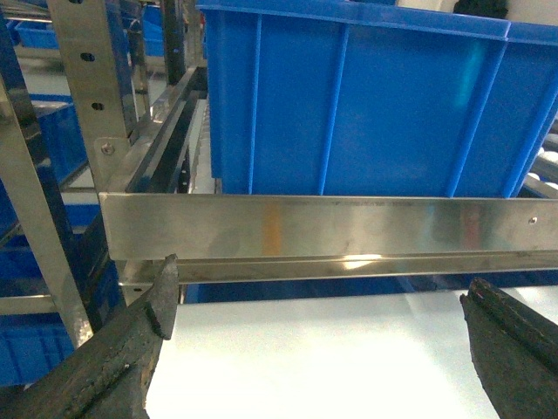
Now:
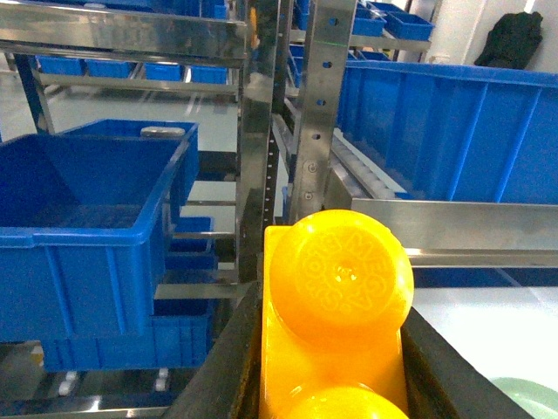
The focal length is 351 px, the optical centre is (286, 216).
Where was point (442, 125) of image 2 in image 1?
[216, 83]
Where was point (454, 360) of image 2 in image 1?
on the gripper
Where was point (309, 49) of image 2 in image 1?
out of view
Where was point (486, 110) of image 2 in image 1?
[275, 60]
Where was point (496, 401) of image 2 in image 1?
on the gripper
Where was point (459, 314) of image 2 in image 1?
[302, 336]
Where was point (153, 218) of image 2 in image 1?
out of view
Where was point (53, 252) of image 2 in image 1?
out of view
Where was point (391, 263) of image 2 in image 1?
moved
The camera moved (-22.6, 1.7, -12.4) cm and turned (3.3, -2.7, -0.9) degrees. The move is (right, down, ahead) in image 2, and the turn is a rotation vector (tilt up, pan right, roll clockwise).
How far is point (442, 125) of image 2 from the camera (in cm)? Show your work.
In image 1: (216, 83)
Lens distortion: small
With the camera's turn undone = (216, 83) rotated by (-3.3, 2.7, 0.9) degrees = (236, 106)
Shift in x = 236 - 442 = -206 px
Pixels from centre = 236 - 286 = -50 px
Depth = (focal length × move right - pixels from centre × move ahead) / shift = (351 × (-22.6) - (-50) × (-12.4)) / (-206) = (-7932.6 - 620) / (-206) = -8552.6 / (-206) = 41.5 cm
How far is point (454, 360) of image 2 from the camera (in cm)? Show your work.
In image 1: it moves with the camera, so can't triangulate
Depth by eye ≈ 6.7 cm
